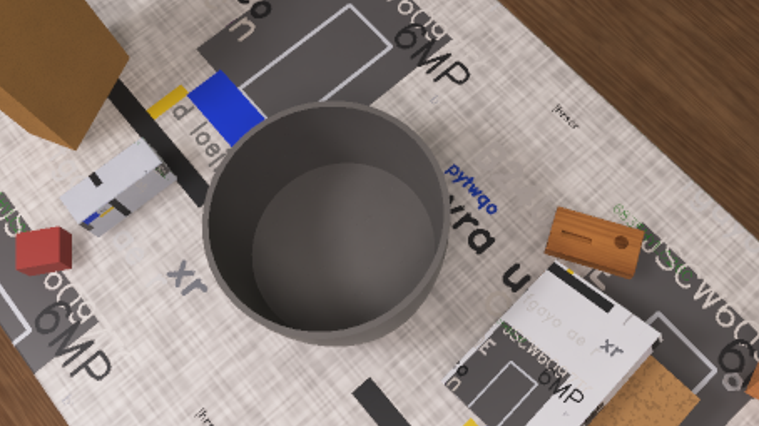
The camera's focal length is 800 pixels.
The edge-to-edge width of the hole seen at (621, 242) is 1.1 centimetres.
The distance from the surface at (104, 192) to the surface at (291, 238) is 15.8 centimetres.
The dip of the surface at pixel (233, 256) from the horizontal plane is 84 degrees.
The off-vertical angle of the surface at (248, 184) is 6 degrees.
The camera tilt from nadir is 19 degrees.
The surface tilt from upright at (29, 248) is 90 degrees.
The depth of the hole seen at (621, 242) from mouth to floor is 1.1 centimetres.
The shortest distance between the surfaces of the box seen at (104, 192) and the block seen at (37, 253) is 1.6 centimetres.
